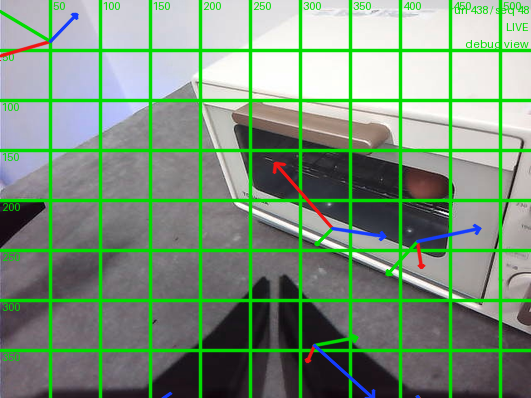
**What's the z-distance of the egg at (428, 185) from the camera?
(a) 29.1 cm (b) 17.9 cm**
a

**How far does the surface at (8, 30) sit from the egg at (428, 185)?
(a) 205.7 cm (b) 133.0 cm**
b

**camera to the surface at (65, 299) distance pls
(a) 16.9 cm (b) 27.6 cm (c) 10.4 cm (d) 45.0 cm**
d

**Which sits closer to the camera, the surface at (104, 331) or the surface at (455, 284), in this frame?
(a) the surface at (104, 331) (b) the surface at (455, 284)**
b

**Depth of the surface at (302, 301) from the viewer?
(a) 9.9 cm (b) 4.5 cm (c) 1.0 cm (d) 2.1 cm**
a

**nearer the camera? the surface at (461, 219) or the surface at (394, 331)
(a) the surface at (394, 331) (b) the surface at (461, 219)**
b

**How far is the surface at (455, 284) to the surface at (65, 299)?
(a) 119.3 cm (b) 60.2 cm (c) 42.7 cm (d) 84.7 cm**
c

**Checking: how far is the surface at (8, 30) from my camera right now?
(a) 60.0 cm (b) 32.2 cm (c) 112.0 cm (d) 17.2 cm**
c

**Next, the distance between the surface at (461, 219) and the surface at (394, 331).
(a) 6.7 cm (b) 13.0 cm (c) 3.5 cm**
b

